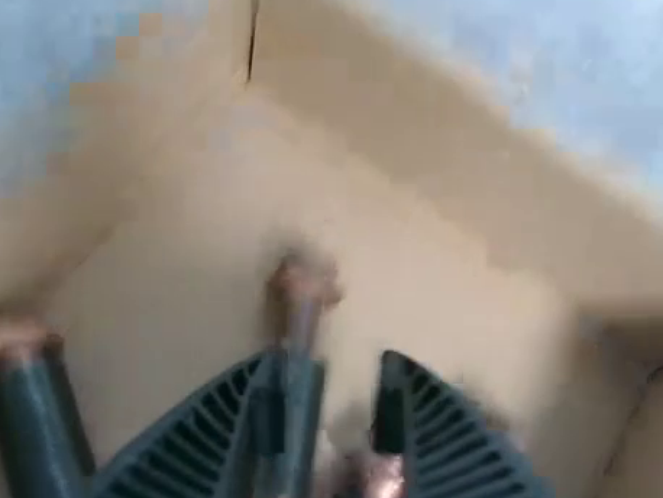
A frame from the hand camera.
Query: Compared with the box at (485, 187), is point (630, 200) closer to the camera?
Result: Yes.
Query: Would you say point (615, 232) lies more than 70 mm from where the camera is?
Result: Yes.
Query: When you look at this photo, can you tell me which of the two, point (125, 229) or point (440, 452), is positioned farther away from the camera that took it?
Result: Point (125, 229).
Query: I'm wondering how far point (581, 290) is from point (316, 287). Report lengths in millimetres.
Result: 77 mm.
